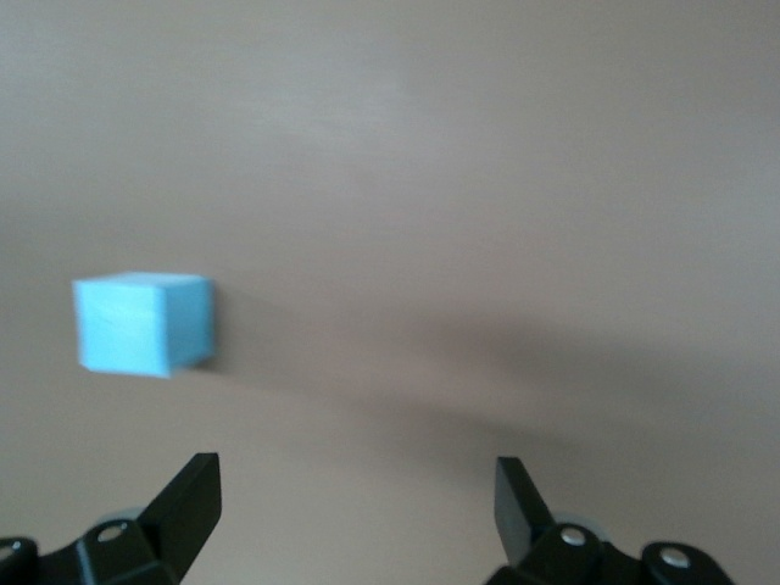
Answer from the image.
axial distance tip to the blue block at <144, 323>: 15.4 centimetres
